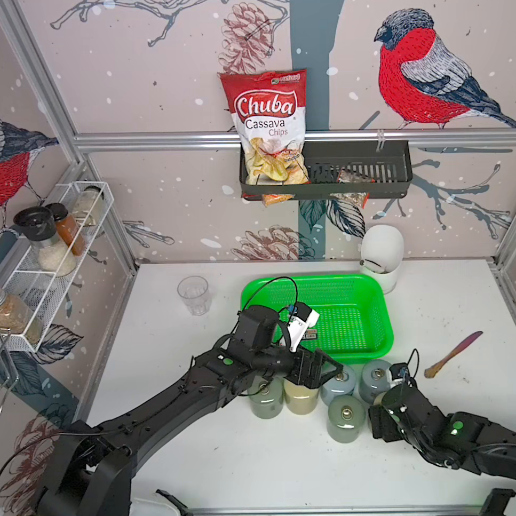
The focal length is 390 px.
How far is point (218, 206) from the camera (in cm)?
113.1
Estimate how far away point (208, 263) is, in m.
1.254
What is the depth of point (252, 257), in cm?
126.5
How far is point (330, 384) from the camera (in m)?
0.871
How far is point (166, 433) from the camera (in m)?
0.596
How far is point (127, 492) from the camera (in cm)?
43.8
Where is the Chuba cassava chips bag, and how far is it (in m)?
(275, 151), 0.873 m
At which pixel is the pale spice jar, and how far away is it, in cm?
(86, 208), 85.1 cm
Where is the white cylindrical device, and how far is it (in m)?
(383, 246), 1.091 m
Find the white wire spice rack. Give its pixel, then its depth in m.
(85, 206), 0.854 m
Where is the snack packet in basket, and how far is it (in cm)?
(344, 176), 92.5 cm
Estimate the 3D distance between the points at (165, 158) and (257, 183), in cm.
30.9
